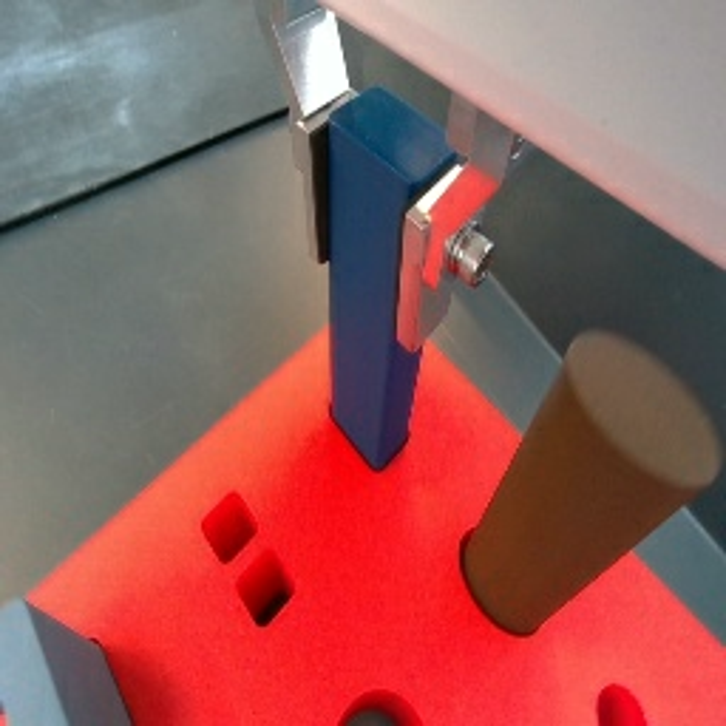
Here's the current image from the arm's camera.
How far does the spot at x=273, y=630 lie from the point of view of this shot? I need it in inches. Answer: About 6.5 in from the camera.
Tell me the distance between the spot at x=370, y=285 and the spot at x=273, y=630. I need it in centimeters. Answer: roughly 10.4 cm
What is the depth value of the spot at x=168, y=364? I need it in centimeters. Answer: It's 28.0 cm away.
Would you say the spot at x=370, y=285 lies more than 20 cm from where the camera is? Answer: No
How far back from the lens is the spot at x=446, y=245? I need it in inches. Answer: The depth is 4.5 in.
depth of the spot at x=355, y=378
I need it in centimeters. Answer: Somewhere near 18.0 cm.
